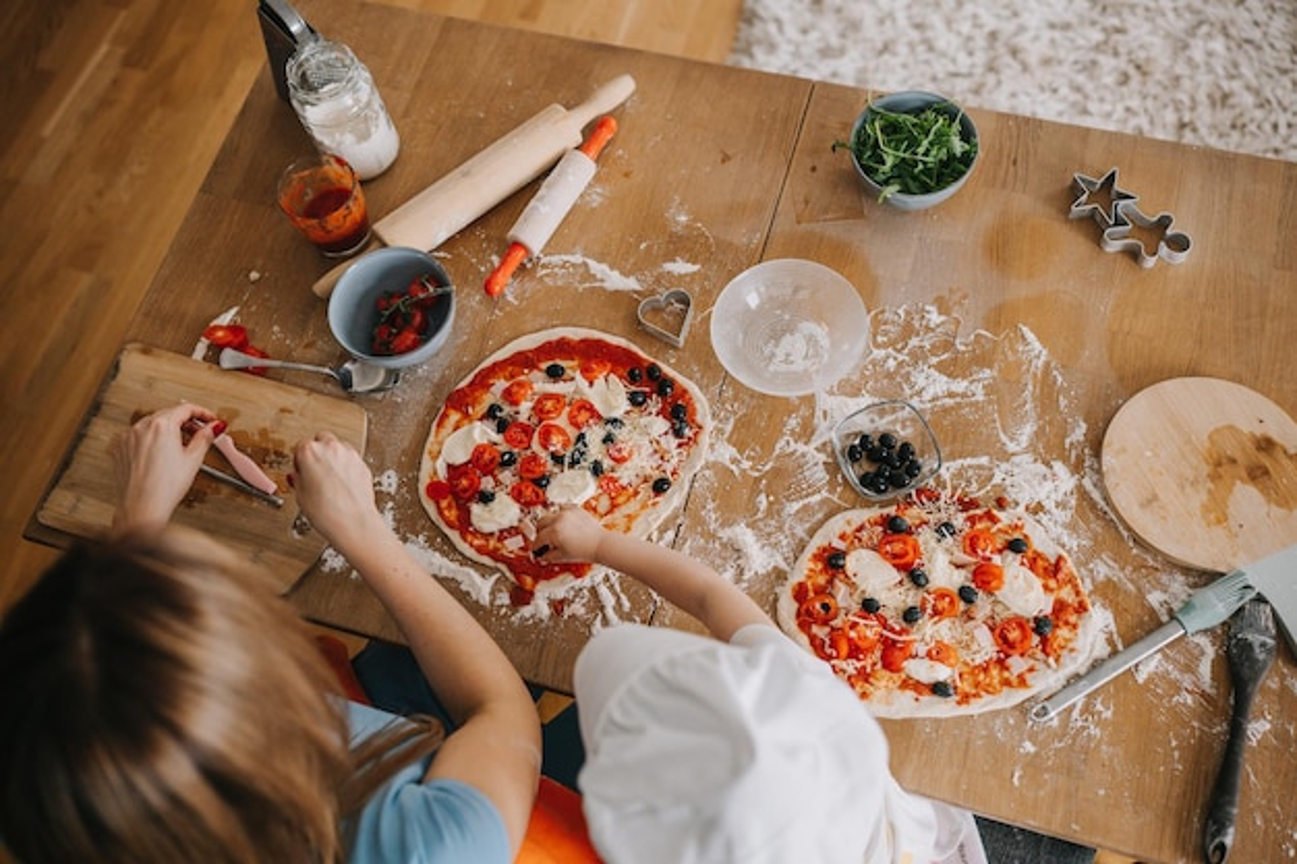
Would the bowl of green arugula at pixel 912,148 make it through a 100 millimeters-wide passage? no
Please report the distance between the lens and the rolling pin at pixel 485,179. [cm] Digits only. 139.3
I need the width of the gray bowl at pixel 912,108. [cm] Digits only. 14.0
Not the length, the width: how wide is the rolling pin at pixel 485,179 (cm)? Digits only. 5.5
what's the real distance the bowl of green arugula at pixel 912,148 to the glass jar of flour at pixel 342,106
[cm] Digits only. 59.9
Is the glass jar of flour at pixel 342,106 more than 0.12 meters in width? no
